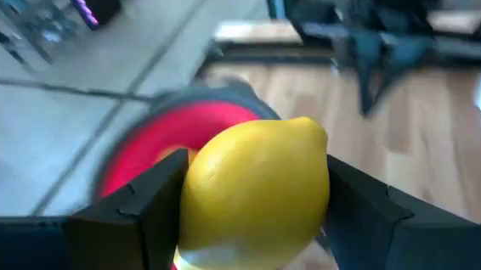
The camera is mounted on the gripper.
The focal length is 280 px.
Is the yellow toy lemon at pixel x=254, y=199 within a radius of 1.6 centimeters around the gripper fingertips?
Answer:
no
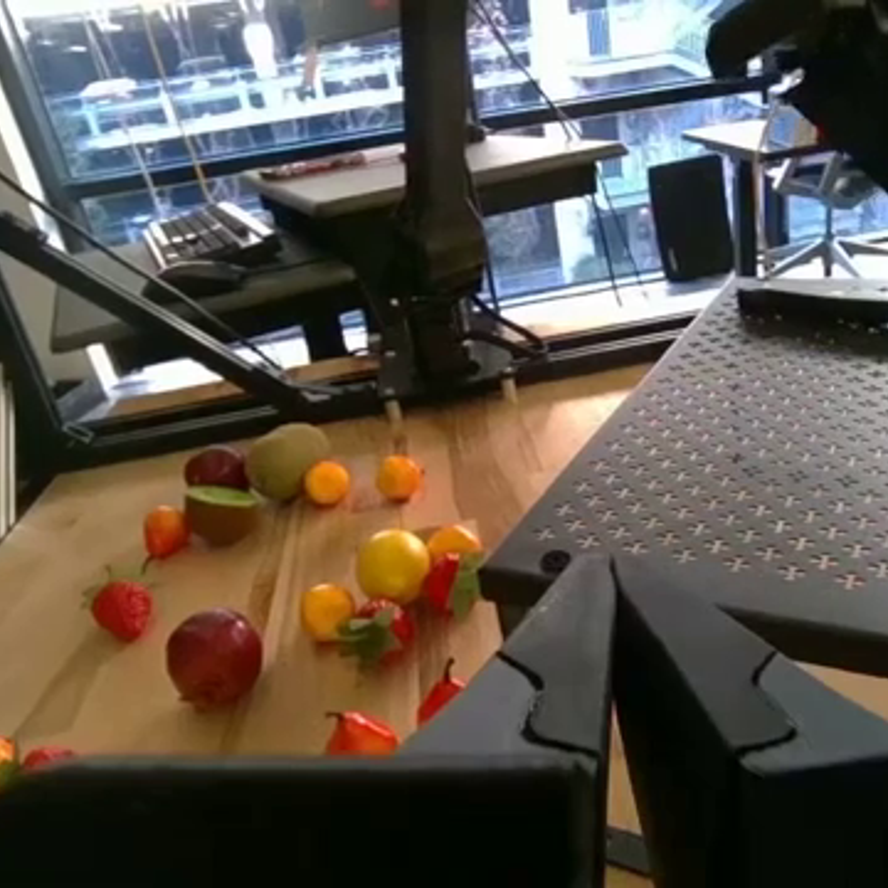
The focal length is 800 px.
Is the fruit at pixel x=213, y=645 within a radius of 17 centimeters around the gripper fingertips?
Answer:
no
